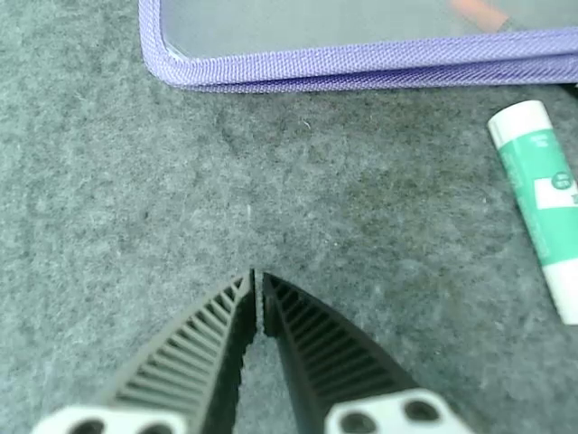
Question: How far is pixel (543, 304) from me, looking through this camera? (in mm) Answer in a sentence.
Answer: The camera sees pixel (543, 304) at a depth of 149 mm.

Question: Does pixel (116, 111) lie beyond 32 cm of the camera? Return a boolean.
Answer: false

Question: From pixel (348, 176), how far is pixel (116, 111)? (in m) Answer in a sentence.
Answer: Measured point to point, pixel (348, 176) and pixel (116, 111) are 0.103 m apart.

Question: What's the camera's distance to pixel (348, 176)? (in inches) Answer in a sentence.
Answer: The distance from the camera to pixel (348, 176) is 6.5 in.

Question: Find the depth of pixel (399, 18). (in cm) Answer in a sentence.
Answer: From where the picture was taken, pixel (399, 18) is about 18.5 cm away.

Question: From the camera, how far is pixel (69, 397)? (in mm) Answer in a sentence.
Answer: The distance between the lens and pixel (69, 397) is 145 mm.

